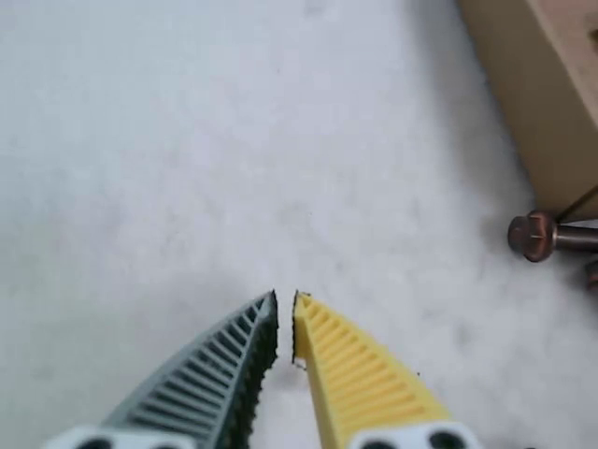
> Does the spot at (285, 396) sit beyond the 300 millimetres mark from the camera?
no
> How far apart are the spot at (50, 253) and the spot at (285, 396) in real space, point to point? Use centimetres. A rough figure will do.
Approximately 11 centimetres.
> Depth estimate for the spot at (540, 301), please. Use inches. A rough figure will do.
Somewhere near 7 inches.
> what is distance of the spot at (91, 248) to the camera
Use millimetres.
I'd estimate 172 millimetres.
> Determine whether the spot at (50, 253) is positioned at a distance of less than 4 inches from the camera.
no
